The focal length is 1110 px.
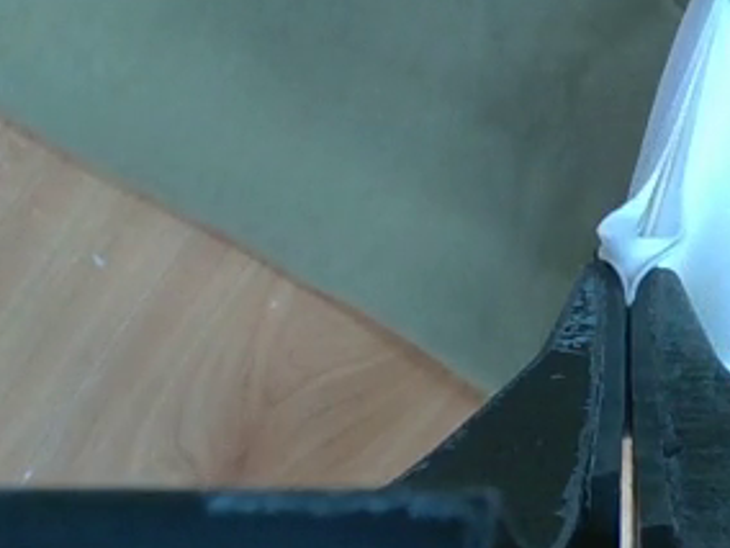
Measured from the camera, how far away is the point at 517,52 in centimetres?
20.0

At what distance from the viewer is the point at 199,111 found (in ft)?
0.656

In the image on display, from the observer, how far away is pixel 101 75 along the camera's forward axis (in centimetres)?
19.9

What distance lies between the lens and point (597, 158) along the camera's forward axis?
201mm

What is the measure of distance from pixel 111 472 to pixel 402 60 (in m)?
0.084

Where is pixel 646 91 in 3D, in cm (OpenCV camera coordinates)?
(5.2, -3.4, 20.0)

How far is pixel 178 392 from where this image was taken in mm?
201

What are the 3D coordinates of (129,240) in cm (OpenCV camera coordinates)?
(-3.7, -0.6, 20.0)

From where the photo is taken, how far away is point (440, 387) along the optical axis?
7.95 inches

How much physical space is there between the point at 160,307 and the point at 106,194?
2.1 centimetres

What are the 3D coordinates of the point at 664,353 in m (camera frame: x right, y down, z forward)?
(0.029, 0.008, 0.106)

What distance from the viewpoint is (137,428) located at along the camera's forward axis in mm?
201

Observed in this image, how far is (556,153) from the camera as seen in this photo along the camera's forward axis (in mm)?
201

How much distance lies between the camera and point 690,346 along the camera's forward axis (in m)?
0.108

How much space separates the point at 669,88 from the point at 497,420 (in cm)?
7.9

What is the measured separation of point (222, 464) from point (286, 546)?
0.553 ft
